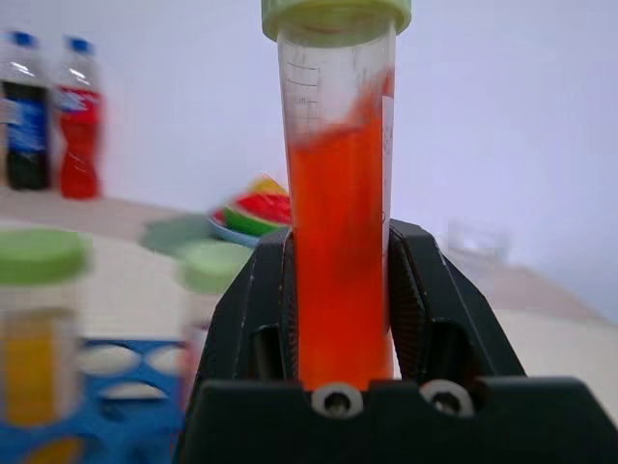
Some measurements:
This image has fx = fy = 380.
Prompt: Compare the depth of the spot at pixel (318, 364) and the spot at pixel (119, 101); which is closer to the camera? Reply in plain English.
Response: Comparing how far the spot at pixel (318, 364) and the spot at pixel (119, 101) are from the camera, the nearer is the spot at pixel (318, 364).

Prompt: Compare the depth of the spot at pixel (306, 127) and the spot at pixel (85, 80); which is closer to the camera? Reply in plain English.
Response: Comparing how far the spot at pixel (306, 127) and the spot at pixel (85, 80) are from the camera, the nearer is the spot at pixel (306, 127).

Prompt: Compare the depth of the spot at pixel (188, 294) and the spot at pixel (346, 373); which is closer to the camera? Reply in plain English.
Response: Comparing how far the spot at pixel (188, 294) and the spot at pixel (346, 373) are from the camera, the nearer is the spot at pixel (346, 373).

Prompt: i need the depth for the spot at pixel (313, 70)
In millimetres, please. Roughly is fine. Reply in plain English.
Response: The distance between the lens and the spot at pixel (313, 70) is 77 mm.

